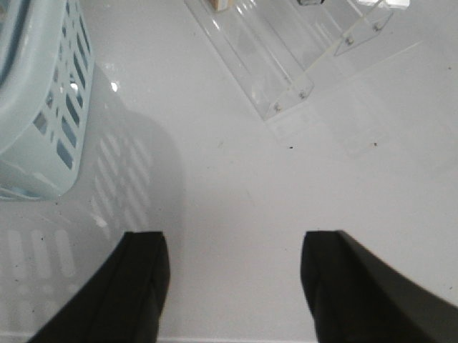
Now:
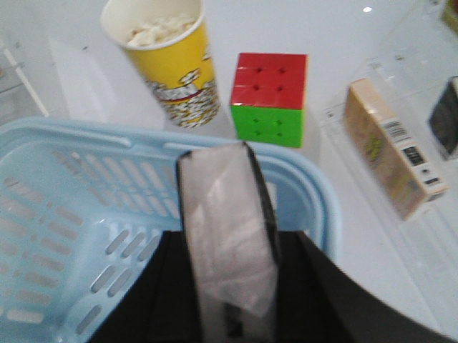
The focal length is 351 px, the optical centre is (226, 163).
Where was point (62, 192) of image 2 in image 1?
out of view
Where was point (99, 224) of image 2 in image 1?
out of view
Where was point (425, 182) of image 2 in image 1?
out of view
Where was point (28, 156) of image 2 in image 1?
out of view
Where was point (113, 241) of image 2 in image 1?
out of view
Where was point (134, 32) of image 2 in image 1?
out of view
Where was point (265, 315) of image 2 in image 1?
out of view
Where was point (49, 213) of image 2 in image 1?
out of view
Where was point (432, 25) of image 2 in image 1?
out of view
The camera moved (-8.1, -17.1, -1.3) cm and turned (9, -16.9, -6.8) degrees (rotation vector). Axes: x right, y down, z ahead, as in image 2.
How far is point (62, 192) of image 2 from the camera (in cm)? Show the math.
Match in image 1: out of view, so can't triangulate
Estimated depth ≈ 39.0 cm
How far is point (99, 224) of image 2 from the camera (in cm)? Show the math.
Match in image 1: out of view, so can't triangulate
Estimated depth ≈ 45.9 cm
